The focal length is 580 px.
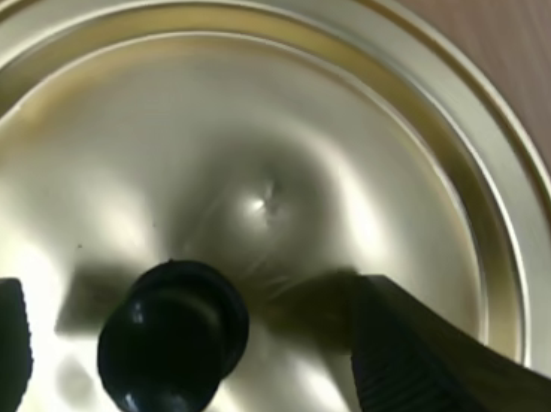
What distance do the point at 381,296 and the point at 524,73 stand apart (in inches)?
4.74

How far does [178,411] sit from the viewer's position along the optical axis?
10.9 cm

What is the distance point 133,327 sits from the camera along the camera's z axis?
11.0cm

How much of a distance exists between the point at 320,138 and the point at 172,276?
0.047 meters

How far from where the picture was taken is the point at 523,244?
13.0cm

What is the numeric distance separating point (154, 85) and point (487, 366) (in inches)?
3.74

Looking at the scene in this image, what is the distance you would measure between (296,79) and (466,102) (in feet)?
0.127

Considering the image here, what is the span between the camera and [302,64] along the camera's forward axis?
0.446 feet

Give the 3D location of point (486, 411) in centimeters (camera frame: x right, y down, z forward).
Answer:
(2.4, 2.4, 7.1)

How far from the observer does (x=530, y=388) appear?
0.076 m

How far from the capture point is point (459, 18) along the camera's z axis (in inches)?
7.58

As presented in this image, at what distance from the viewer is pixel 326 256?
0.142m

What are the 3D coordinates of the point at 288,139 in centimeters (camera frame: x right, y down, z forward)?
(0.3, -1.6, 13.9)

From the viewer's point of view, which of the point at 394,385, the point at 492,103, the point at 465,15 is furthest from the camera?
the point at 465,15

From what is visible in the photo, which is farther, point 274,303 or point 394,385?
point 274,303

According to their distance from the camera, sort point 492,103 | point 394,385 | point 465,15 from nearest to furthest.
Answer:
point 394,385, point 492,103, point 465,15

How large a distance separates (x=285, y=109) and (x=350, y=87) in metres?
0.016

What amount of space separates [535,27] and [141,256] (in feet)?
0.485

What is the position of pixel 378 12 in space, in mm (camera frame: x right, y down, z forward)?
(23, -43, 127)

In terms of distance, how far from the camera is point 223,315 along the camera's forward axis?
0.393 ft

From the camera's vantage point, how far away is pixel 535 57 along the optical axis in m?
0.193

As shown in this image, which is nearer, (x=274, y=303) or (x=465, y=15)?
(x=274, y=303)

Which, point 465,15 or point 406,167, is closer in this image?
point 406,167
